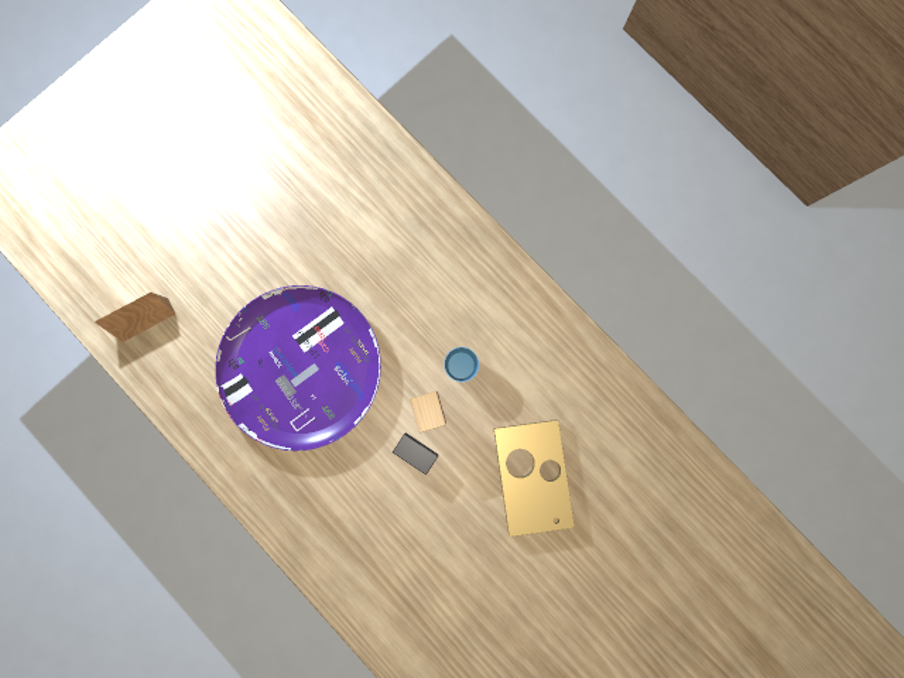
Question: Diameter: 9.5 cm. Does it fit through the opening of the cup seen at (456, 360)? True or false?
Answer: False.

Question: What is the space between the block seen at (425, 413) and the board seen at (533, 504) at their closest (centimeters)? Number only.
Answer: 7.6

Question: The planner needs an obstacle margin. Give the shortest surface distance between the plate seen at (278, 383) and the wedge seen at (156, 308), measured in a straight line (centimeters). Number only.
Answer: 10.0

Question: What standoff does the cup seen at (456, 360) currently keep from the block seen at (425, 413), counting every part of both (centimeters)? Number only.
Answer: 2.9

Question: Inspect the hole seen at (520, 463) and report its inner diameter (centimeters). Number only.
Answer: 4.6

